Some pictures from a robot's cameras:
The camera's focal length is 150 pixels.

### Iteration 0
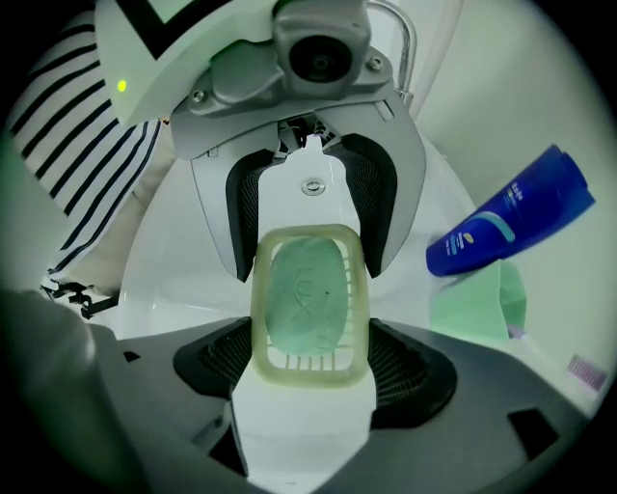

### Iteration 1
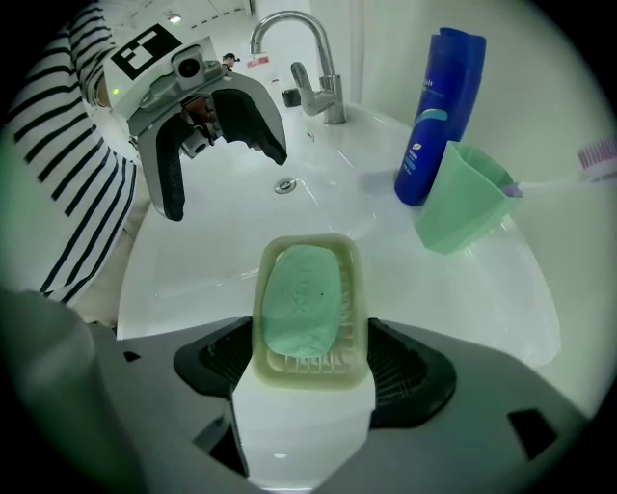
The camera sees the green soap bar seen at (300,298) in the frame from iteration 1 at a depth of eight centimetres.
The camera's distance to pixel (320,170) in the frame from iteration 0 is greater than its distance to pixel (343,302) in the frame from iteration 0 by thirty-two centimetres.
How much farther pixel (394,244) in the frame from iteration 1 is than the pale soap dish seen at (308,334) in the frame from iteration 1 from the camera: six centimetres.
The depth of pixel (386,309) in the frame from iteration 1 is eleven centimetres.
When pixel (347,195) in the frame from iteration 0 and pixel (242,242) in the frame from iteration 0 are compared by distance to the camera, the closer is pixel (242,242) in the frame from iteration 0.
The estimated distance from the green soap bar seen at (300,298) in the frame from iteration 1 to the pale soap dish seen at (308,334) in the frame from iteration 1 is two centimetres.
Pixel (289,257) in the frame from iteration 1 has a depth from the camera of nine centimetres.
